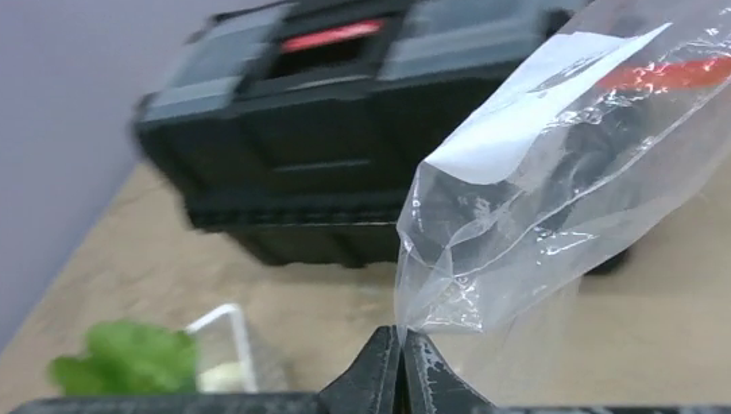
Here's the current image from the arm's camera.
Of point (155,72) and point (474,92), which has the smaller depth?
Looks like point (474,92).
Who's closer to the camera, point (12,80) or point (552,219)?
The closer one is point (552,219).
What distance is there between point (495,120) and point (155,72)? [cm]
It comes to 80.1 centimeters.
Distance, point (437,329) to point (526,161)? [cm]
approx 4.3 centimeters
